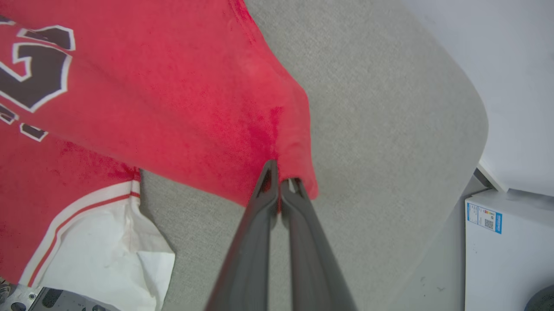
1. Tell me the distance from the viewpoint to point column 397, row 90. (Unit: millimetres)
about 257 millimetres
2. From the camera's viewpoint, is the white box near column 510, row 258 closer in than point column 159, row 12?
no
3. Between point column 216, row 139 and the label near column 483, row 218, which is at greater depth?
the label near column 483, row 218
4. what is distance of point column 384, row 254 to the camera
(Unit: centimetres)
about 27.9 centimetres
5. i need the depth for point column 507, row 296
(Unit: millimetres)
about 654 millimetres
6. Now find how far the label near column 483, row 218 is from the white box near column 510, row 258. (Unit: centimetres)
about 13.7 centimetres
